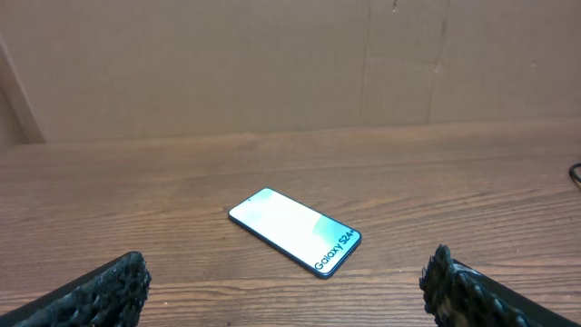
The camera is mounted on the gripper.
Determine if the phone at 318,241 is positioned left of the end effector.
Nope.
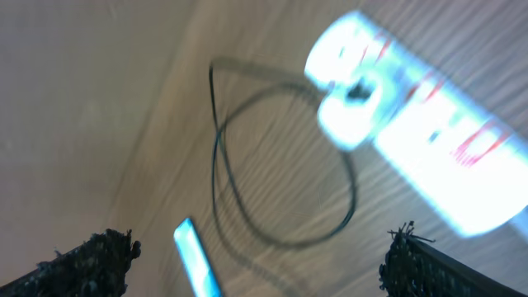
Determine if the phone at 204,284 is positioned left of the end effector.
Yep.
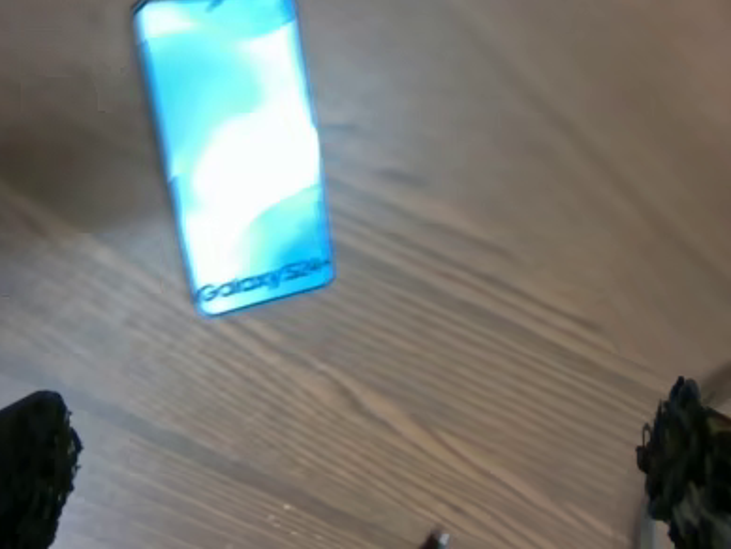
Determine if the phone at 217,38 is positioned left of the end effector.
Yep.
